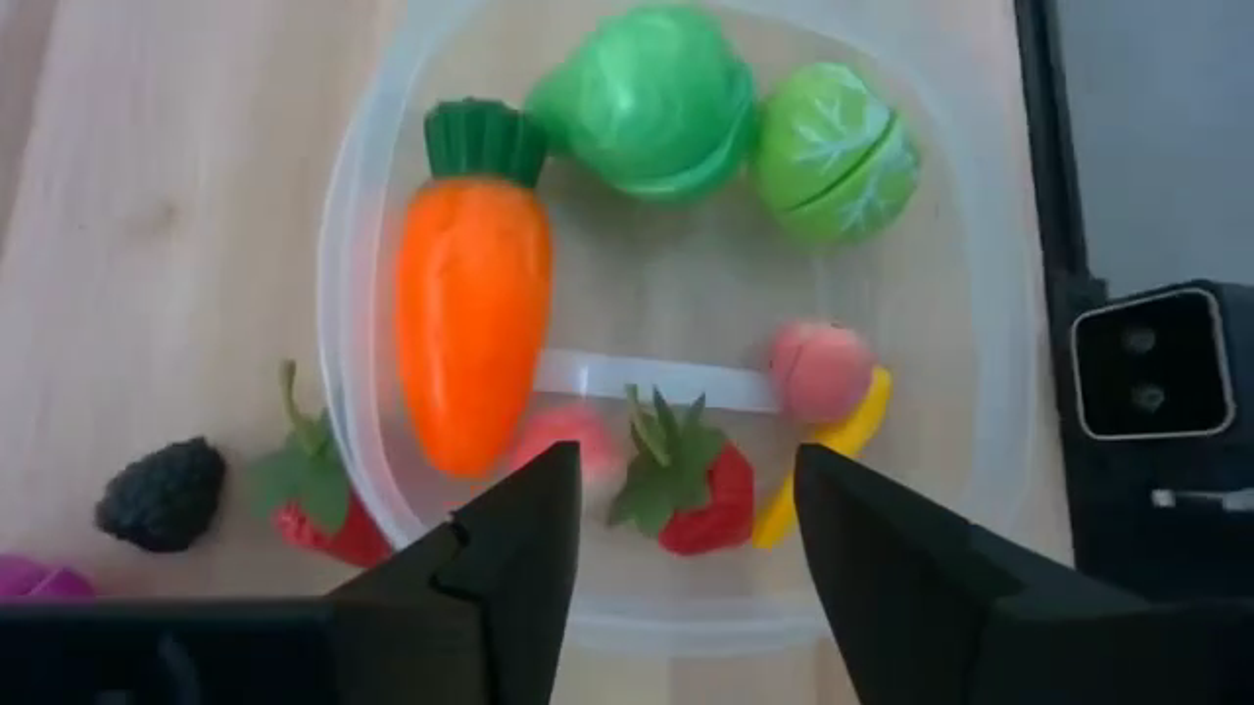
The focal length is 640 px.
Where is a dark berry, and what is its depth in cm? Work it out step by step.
Pixel: (167, 492)
Edges: (131, 462), (203, 534)
Size in pixels = sqrt((203 - 131)^2 + (534 - 462)^2) = 102 px
Physical size ≈ 2.3 cm
Depth = focal length * physical size / size in pixels = 640 * 2.3 / 102 = 14.4 cm
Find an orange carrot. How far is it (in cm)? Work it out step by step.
Pixel: (473, 316)
Edges: (474, 100), (474, 476)
Size in pixels = 476 - 100 = 376 px
Physical size ≈ 8.9 cm
Depth = focal length * physical size / size in pixels = 640 * 8.9 / 376 = 15.1 cm
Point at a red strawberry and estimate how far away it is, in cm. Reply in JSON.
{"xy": [696, 492], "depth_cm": 15.5}
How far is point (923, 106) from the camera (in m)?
0.232
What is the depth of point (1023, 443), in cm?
21.5
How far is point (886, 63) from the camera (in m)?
0.232
